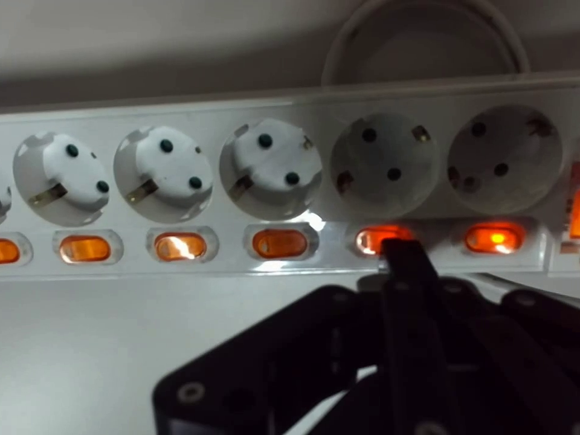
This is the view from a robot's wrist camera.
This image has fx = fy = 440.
**Report the point-to-point distance between point column 258, row 280 and point column 512, row 100.
1: 25 cm
2: 15 cm**
2

**How far away does point column 298, row 403 sit from the point where this was shot?
1: 11 cm
2: 19 cm
3: 34 cm
4: 6 cm**
1

**What's farther from the viewpoint: point column 250, row 263 or point column 258, row 280?
1: point column 250, row 263
2: point column 258, row 280**
2

